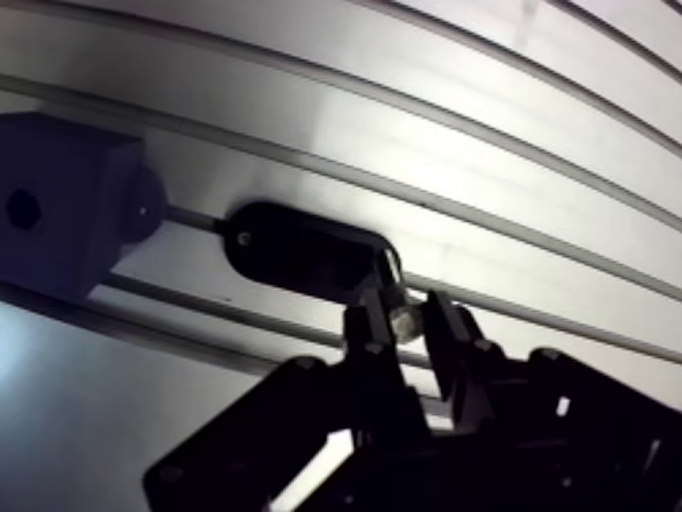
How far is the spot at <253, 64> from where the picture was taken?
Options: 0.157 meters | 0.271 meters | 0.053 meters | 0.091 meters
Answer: 0.271 meters
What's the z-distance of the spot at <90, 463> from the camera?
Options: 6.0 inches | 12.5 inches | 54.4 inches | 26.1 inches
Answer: 12.5 inches
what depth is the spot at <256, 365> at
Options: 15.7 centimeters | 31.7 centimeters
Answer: 31.7 centimeters
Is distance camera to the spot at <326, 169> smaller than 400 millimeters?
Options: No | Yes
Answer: Yes
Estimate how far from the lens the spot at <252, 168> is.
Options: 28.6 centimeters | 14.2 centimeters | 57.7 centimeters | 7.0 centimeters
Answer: 28.6 centimeters
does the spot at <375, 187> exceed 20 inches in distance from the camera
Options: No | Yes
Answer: No
